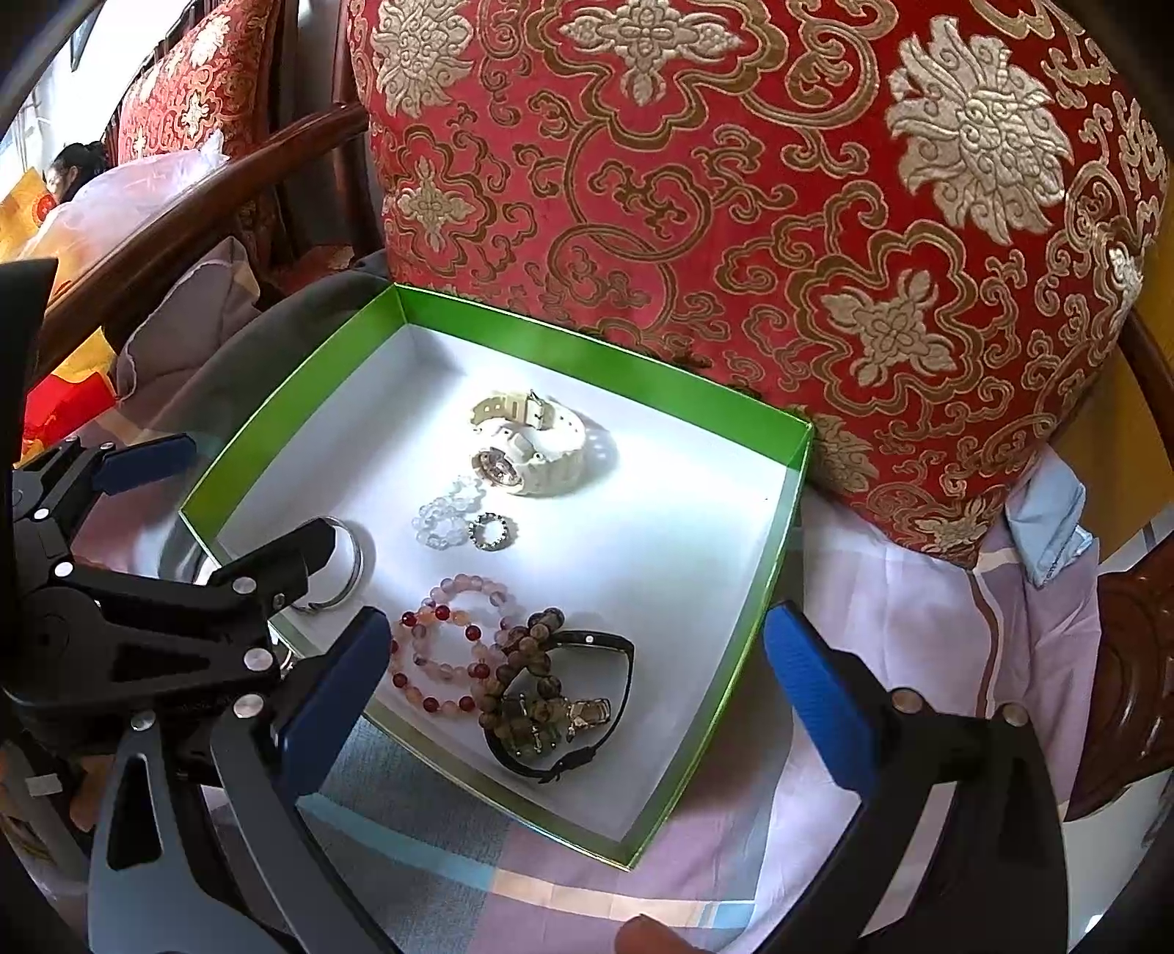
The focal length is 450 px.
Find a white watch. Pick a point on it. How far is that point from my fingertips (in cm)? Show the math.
Where the fingertips would meet: at (585, 602), depth: about 12.9 cm
White watch: at (532, 442), depth: about 25.0 cm
Ahead = object depth - fingertip depth = 25.0 - 12.9 = 12.1 cm
Right of the fingertips: about -2.8 cm
Down from the fingertips: about -5.7 cm
Distance = sqrt(ahead^2 + right^2 + down^2) = sqrt(12.1^2 + (-2.8)^2 + (-5.7)^2) = 13.7 cm
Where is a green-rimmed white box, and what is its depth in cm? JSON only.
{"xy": [666, 544], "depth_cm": 23.8}
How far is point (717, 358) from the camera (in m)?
0.20
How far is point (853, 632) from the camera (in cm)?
20.1
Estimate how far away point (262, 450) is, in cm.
21.9
